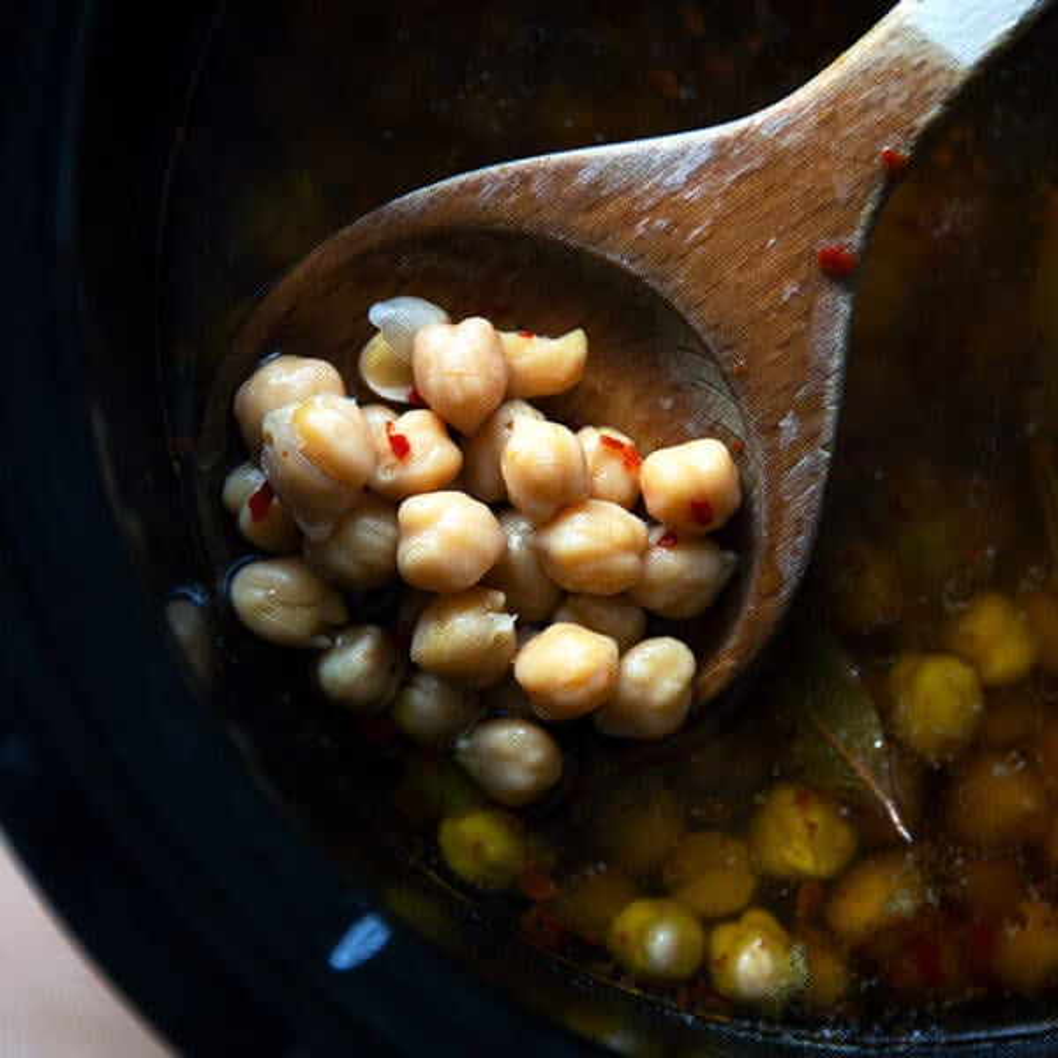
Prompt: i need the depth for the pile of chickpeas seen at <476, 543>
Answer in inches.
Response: 9.9 in.

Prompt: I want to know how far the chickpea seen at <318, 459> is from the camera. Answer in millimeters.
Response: 248 mm.

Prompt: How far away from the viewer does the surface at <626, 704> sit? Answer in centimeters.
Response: 26.0 cm.

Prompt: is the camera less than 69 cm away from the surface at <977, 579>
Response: Yes.

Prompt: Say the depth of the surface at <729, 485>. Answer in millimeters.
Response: 257 mm.

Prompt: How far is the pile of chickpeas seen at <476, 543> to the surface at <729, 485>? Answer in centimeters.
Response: 2.9 cm.

